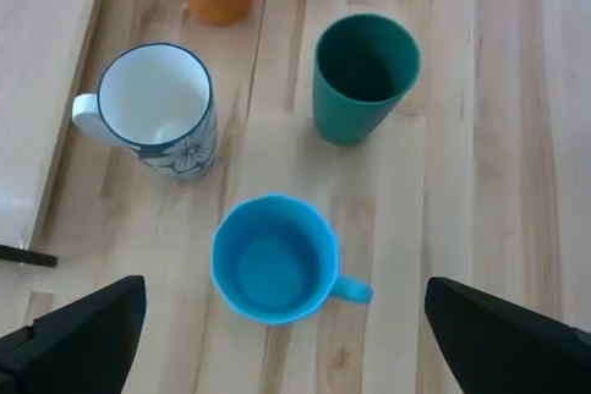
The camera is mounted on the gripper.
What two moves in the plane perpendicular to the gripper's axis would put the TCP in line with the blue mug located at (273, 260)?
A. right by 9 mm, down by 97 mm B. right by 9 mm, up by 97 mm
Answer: A
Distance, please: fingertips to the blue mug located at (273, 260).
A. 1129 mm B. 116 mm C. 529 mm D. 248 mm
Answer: D
